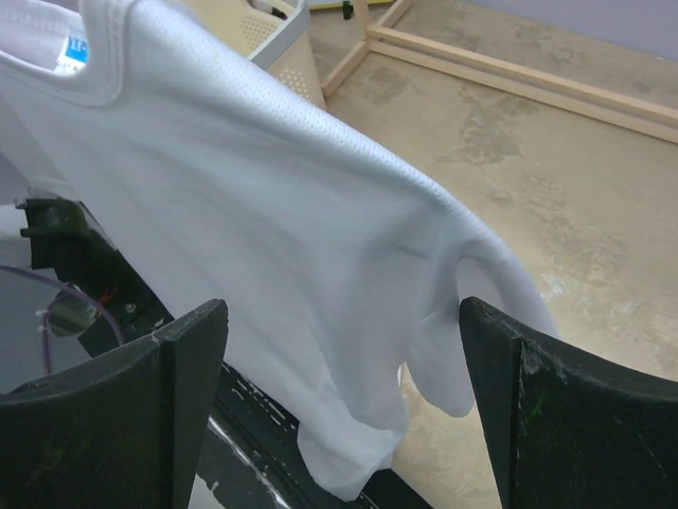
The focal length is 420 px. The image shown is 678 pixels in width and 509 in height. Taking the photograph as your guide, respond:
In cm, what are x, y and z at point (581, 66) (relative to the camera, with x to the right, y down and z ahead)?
(36.8, -30.3, 64.3)

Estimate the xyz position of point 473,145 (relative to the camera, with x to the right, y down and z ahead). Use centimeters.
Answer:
(18.8, -16.9, 61.3)

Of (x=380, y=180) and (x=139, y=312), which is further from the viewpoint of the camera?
(x=139, y=312)

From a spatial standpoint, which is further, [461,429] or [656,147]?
[656,147]

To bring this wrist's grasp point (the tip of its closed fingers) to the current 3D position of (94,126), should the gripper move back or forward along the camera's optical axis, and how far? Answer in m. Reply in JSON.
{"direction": "forward", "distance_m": 0.030}

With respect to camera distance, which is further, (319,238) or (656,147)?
(656,147)

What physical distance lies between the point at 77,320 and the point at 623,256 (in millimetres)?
732

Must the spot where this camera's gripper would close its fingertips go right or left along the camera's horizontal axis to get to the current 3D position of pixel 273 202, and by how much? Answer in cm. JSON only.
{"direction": "left", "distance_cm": 2.4}

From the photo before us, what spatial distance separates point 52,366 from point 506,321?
0.66 metres

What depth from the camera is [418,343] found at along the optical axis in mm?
166

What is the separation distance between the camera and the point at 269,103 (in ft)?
0.39

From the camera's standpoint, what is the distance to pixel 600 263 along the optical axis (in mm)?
496

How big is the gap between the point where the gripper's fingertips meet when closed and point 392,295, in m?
0.02

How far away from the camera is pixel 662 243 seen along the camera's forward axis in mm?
492

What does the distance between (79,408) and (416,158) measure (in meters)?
0.60

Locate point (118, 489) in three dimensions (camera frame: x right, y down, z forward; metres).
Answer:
(-0.044, 0.044, 0.080)

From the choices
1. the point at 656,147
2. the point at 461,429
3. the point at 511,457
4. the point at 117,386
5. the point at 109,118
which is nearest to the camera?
the point at 117,386

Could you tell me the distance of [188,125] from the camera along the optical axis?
0.14 metres

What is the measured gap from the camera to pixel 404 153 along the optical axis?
24.94 inches

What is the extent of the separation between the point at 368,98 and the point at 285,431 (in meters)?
0.53

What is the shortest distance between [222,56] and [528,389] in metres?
0.12

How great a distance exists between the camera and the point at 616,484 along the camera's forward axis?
2.61 inches

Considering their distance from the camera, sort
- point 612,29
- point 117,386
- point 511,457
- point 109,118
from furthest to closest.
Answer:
point 612,29
point 109,118
point 511,457
point 117,386

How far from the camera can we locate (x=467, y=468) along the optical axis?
0.43 m

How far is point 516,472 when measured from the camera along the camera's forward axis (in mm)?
100

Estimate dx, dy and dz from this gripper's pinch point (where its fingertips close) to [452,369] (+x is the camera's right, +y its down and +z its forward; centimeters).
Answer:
(4.5, 3.0, 2.3)

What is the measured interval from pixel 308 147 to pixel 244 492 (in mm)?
450
